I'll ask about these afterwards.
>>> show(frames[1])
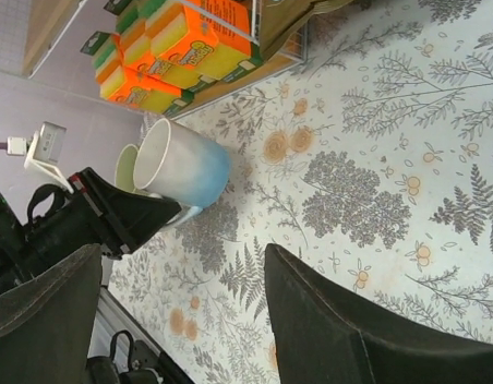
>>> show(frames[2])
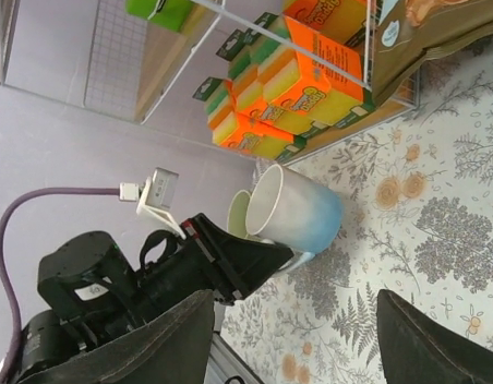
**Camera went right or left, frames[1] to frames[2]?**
left

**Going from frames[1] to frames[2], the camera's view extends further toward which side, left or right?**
left

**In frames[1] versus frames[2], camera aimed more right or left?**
right

